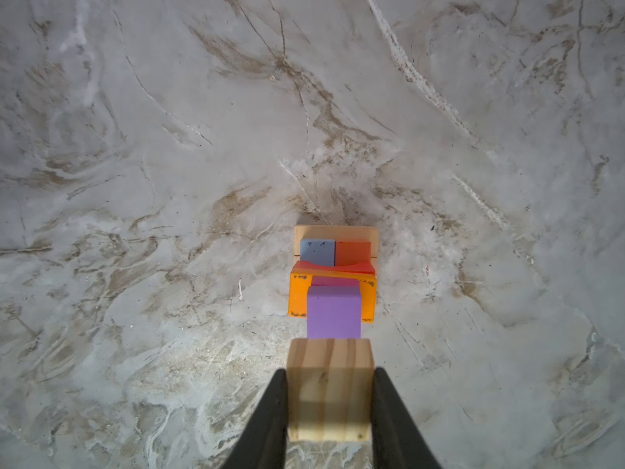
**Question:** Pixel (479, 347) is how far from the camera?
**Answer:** 24.6 cm

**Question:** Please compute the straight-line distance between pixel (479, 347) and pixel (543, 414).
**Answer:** 9.4 cm

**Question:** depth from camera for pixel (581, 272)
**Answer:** 23.3 cm

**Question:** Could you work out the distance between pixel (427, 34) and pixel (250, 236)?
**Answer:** 23.1 cm

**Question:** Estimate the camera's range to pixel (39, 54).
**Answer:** 24.8 cm

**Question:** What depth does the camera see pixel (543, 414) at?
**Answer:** 24.8 cm

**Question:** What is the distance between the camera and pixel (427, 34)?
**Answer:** 22.3 cm

